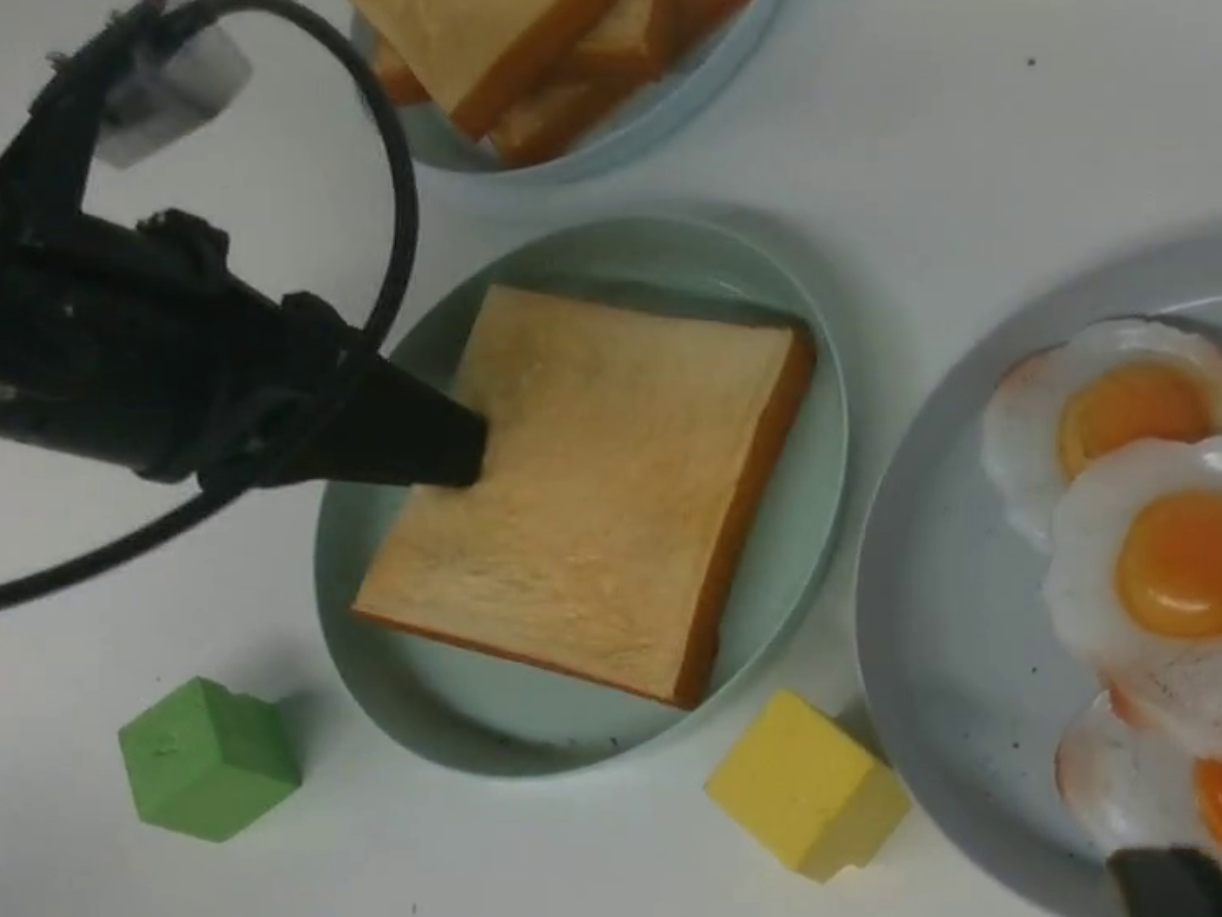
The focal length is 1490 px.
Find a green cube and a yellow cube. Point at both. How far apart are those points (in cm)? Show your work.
Green cube: at (208, 750), depth ≈ 45.7 cm
Yellow cube: at (803, 788), depth ≈ 37.0 cm
Gap in the image plane ≈ 17.9 cm
Depth gap = 45.7 − 37.0 = 8.7 cm
Straight-line distance = √(gap in the image plane² + depth gap²) = √(17.9² + 8.7²) = 19.9 cm
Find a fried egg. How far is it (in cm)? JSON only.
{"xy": [1140, 384], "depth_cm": 39.3}
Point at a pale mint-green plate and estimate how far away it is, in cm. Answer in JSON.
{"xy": [479, 714], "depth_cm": 46.1}
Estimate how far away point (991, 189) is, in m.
0.449
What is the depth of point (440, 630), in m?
0.457
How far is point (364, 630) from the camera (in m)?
0.482
